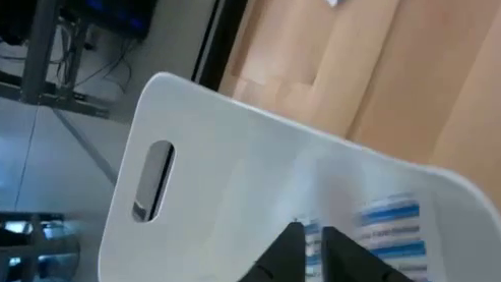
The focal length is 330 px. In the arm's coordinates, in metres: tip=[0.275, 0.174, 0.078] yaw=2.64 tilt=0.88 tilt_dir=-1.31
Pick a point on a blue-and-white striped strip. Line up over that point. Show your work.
Blue-and-white striped strip: pixel (393, 232)
Spot straight below the gripper: (396, 247)
Offset right in the picture ≈ 0.000 m
Offset up in the picture ≈ 0.008 m
Picture right, in the arm's axes = (cos(yaw), sin(yaw)) = (cos(2.64), sin(2.64)) = (-0.877, 0.481)
Picture up, in the arm's axes = (-sin(yaw), cos(yaw)) = (-0.481, -0.877)
Move = offset right * picture right + offset up * picture up = 0.000 * (-0.877, 0.481) + 0.008 * (-0.481, -0.877) = (-0.004, -0.007) m
New position = tip + move = (0.275, 0.174) + (-0.004, -0.007) = (0.271, 0.167) m
Distance to move = sqrt((-0.004)^2 + (-0.007)^2) = 0.008 m
Lined up before moving (within 0.02 m)? 0.008 < 0.02, so yes
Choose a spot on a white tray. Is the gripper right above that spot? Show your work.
White tray: pixel (209, 170)
Spot straight below the gripper: (396, 247)
Offset right in the picture ≈ -0.114 m
Offset up in the picture ≈ 0.055 m
Picture right, in the arm's axes = (cos(yaw), sin(yaw)) = (cos(2.64), sin(2.64)) = (-0.877, 0.481)
Picture up, in the arm's axes = (-sin(yaw), cos(yaw)) = (-0.481, -0.877)
Move = offset right * picture right + offset up * picture up = -0.114 * (-0.877, 0.481) + 0.055 * (-0.481, -0.877) = (0.074, -0.103) m
New position = tip + move = (0.275, 0.174) + (0.074, -0.103) = (0.349, 0.071) m
Distance to move = sqrt(0.074^2 + (-0.103)^2) = 0.127 m
Lined up (within 0.02 m)? 0.127 >= 0.02, so no
